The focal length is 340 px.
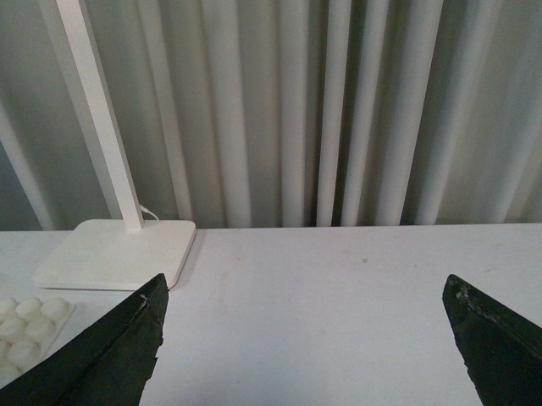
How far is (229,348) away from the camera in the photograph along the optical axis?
0.388m

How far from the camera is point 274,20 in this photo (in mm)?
482

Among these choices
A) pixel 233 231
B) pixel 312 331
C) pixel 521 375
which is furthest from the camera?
pixel 233 231

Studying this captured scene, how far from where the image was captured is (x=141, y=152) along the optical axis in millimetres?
601

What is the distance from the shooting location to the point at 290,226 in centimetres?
65.6

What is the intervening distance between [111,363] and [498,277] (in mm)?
560

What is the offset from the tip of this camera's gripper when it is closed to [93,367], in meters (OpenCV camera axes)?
(-0.043, 0.009, -0.035)

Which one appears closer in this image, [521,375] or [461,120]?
[521,375]

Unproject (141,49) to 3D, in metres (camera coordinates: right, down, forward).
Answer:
(-0.199, -0.243, 0.515)

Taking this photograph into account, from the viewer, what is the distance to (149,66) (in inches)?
20.54

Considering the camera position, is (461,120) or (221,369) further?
(461,120)

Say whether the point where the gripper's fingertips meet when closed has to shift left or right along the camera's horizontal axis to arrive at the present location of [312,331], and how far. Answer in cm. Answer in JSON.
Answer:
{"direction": "right", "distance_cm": 4.1}

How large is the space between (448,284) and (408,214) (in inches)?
22.87

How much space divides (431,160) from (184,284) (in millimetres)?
444

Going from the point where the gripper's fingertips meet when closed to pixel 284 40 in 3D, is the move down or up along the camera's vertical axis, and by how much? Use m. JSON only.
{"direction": "up", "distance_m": 0.263}

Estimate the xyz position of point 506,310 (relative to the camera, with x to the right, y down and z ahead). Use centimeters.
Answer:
(5.7, 2.5, 8.1)

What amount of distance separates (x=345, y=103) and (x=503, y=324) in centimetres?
51.0

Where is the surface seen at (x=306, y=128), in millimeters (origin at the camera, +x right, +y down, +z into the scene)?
(59, -132, 562)

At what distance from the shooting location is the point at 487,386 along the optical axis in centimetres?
8.2

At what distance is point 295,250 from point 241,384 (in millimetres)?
243

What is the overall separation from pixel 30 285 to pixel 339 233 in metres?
0.485

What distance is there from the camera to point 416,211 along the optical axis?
625 millimetres

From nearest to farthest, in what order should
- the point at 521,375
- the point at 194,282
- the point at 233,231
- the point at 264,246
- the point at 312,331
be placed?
the point at 521,375, the point at 312,331, the point at 194,282, the point at 264,246, the point at 233,231

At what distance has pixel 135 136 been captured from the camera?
58.7 cm

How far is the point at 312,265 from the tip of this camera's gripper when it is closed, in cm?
42.7

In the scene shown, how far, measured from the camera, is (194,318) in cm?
42.7

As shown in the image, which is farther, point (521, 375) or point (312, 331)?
point (312, 331)
